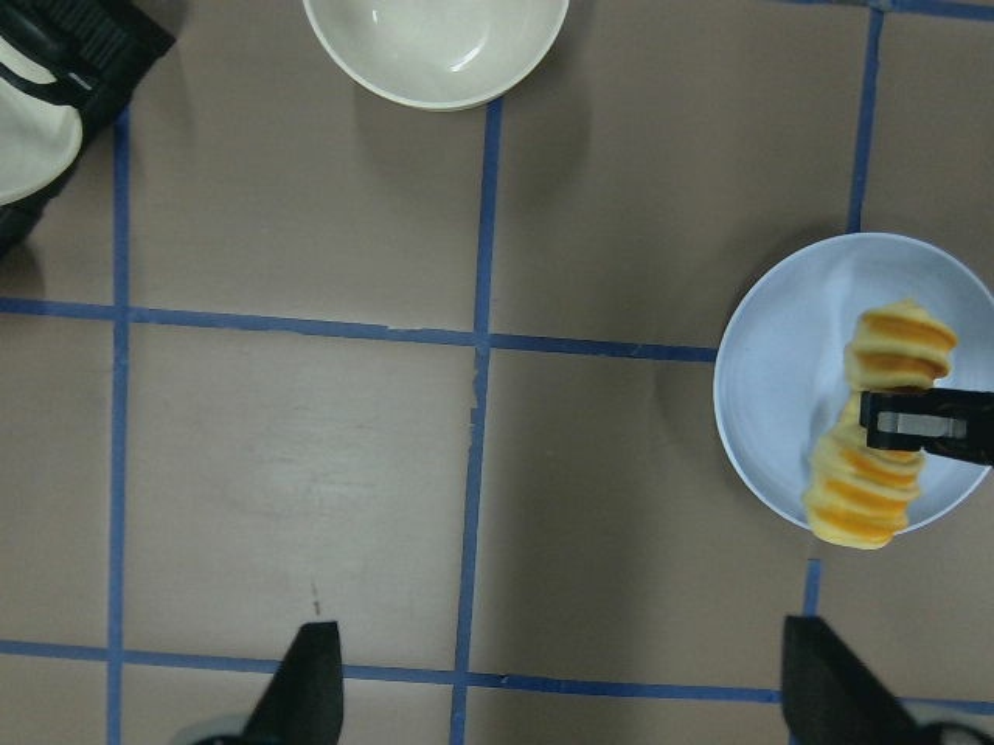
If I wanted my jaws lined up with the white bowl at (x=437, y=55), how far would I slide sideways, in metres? 0.055 m to the left
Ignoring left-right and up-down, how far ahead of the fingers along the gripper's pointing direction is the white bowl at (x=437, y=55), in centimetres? 32.0 cm
